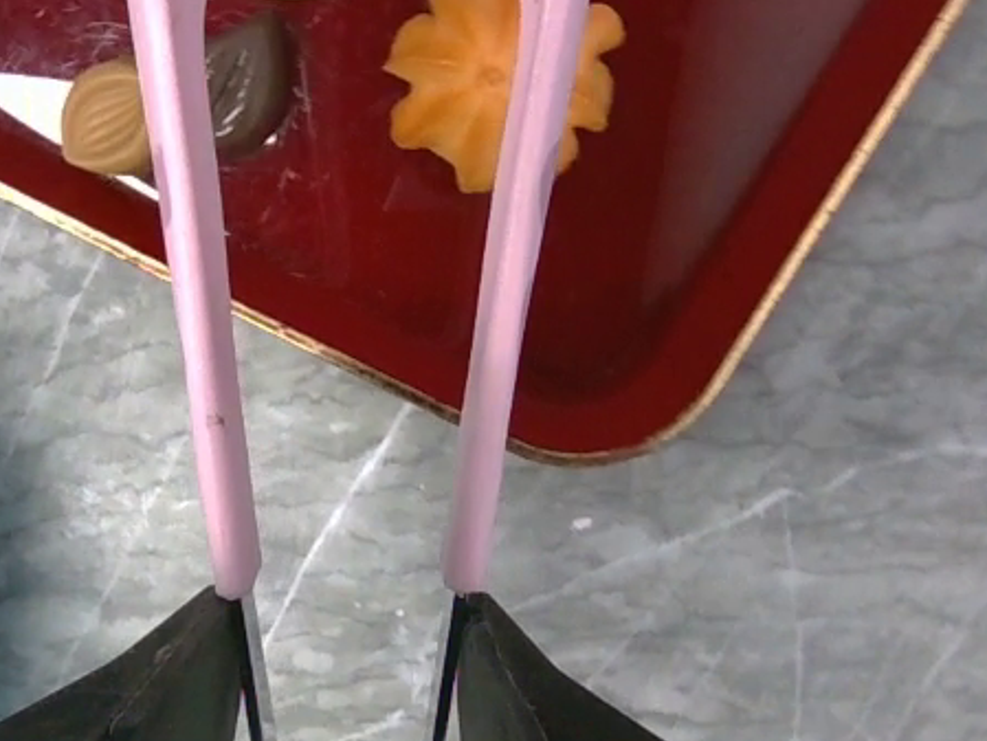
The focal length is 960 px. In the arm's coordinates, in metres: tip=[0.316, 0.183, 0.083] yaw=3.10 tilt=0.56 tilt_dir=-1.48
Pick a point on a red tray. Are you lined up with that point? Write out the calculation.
Red tray: at (770, 62)
Spot straight below the gripper: (385, 469)
Gap right in the picture ≈ 0.077 m
Gap up in the picture ≈ 0.085 m
Picture right, in the arm's axes = (cos(yaw), sin(yaw)) = (cos(3.10), sin(3.10)) = (-0.999, 0.042)
Picture up, in the arm's axes = (-sin(yaw), cos(yaw)) = (-0.042, -0.999)
Move = gap right × picture right + gap up × picture up = 0.077 × (-0.999, 0.042) + 0.085 × (-0.042, -0.999) = (-0.080, -0.082) m
Goal = tip + move = (0.316, 0.183) + (-0.080, -0.082) = (0.236, 0.101) m
Length of the move = √((-0.080)² + (-0.082)²) = 0.115 m
Lined up (within 0.02 m)? 0.115 ≥ 0.02, so no
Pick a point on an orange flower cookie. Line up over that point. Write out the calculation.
Orange flower cookie: at (451, 47)
Spot straight below the gripper: (385, 469)
Gap right in the picture ≈ 0.013 m
Gap up in the picture ≈ 0.088 m
Picture right, in the arm's axes = (cos(yaw), sin(yaw)) = (cos(3.10), sin(3.10)) = (-0.999, 0.042)
Picture up, in the arm's axes = (-sin(yaw), cos(yaw)) = (-0.042, -0.999)
Move = gap right × picture right + gap up × picture up = 0.013 × (-0.999, 0.042) + 0.088 × (-0.042, -0.999) = (-0.017, -0.087) m
Goal = tip + move = (0.316, 0.183) + (-0.017, -0.087) = (0.299, 0.096) m
Length of the move = √((-0.017)² + (-0.087)²) = 0.089 m
Already lined up (within 0.02 m)? 0.089 ≥ 0.02, so no
